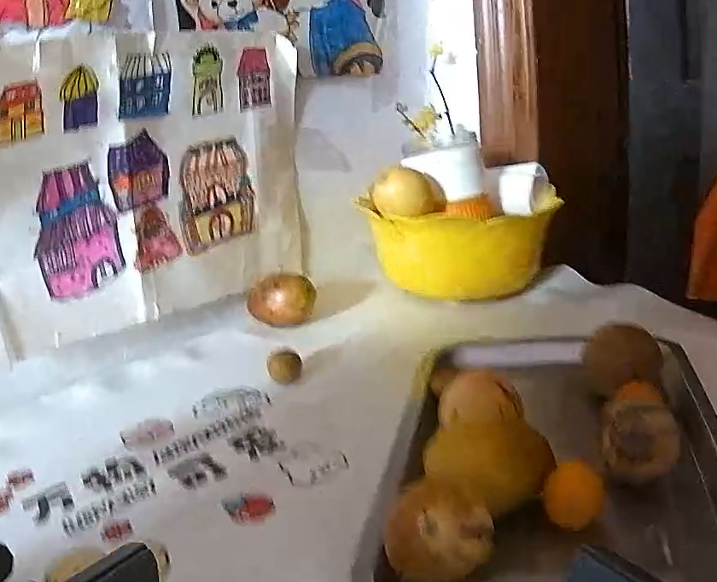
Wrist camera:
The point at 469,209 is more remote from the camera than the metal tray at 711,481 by 0.299 metres.
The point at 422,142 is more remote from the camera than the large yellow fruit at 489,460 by 0.331 metres.
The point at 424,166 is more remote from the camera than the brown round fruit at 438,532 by 0.336 metres.
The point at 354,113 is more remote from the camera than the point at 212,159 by 0.109 metres.
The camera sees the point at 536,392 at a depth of 0.440 metres.
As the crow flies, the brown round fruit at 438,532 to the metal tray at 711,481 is 0.168 metres.
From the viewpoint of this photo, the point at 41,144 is 0.461 metres away.
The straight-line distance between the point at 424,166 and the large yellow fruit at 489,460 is 0.362 metres.
